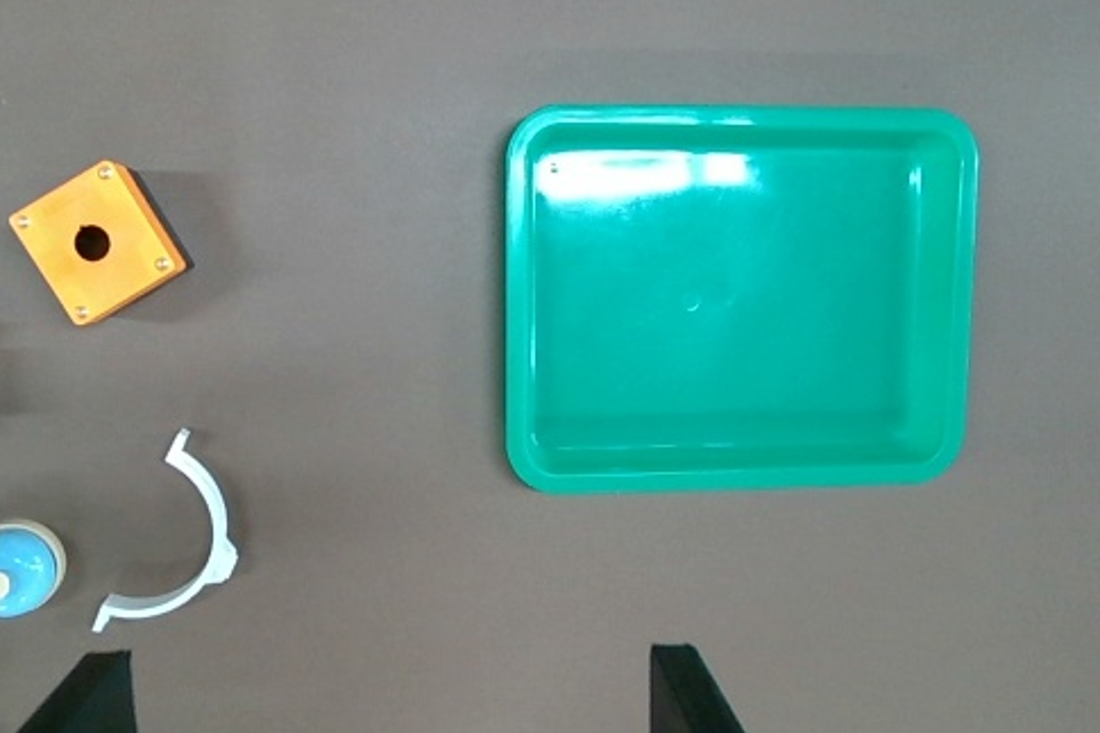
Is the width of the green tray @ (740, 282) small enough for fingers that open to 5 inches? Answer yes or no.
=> No
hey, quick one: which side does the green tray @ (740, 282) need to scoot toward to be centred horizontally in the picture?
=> left
